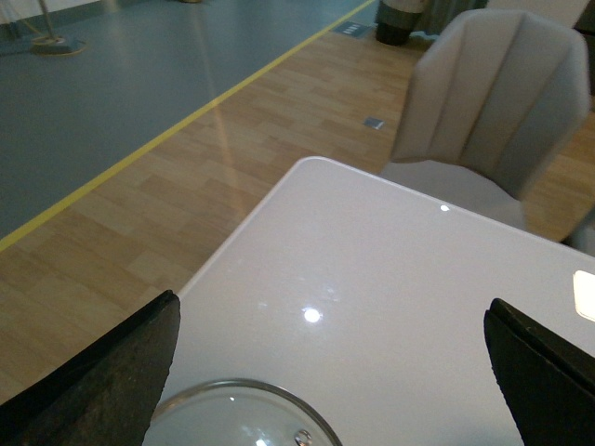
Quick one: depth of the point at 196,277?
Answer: 50.0cm
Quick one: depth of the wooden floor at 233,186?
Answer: 181.6cm
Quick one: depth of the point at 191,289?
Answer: 48.6cm
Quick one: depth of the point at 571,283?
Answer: 55.3cm
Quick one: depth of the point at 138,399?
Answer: 8.0cm
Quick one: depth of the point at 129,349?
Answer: 7.5cm
